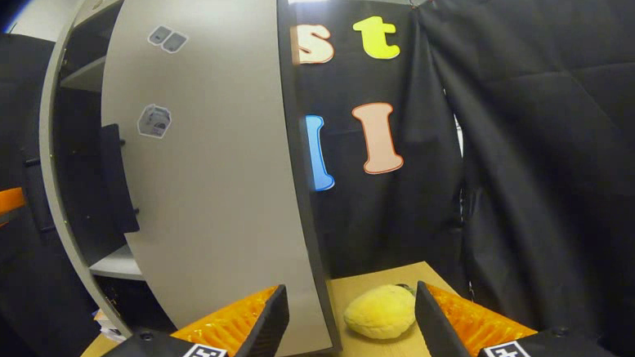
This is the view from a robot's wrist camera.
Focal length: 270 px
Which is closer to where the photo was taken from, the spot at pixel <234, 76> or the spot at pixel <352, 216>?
The spot at pixel <234, 76>
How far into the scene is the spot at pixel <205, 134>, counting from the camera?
Around 28.8 cm
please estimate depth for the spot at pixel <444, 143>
Around 98.3 cm
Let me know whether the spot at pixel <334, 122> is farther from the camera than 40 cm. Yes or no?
Yes
